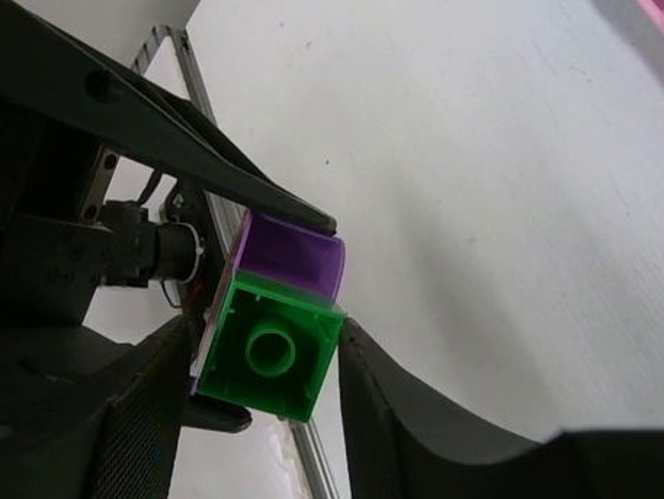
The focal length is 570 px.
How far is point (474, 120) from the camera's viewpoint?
1.271 ft

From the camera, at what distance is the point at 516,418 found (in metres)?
0.350

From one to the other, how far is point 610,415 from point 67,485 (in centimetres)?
31.4

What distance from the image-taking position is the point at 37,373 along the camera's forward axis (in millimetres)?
155

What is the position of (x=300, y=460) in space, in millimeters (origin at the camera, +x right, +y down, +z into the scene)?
(-28, 183, 488)

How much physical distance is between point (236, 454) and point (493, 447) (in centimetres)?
52.4

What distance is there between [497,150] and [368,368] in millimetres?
296

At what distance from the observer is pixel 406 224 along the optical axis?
0.423m

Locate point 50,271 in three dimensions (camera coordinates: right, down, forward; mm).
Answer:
(-97, 7, 188)

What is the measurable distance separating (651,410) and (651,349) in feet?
0.102

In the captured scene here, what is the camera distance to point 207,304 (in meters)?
0.604

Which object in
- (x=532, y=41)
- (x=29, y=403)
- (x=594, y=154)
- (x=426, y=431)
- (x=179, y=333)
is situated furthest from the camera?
(x=532, y=41)

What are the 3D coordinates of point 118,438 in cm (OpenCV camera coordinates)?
(-3.2, 2.8, 8.2)

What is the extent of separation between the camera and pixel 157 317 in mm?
684

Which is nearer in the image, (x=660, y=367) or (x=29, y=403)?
(x=29, y=403)

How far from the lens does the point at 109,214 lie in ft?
1.695

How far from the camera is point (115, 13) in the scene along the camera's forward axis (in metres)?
0.713

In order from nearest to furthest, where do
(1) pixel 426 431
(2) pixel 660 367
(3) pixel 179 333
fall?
(1) pixel 426 431 < (3) pixel 179 333 < (2) pixel 660 367

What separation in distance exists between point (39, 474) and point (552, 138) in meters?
0.345

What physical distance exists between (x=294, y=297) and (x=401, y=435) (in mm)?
78

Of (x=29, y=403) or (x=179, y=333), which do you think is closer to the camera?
(x=179, y=333)

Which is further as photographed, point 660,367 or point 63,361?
point 660,367

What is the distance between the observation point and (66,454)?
0.207 feet
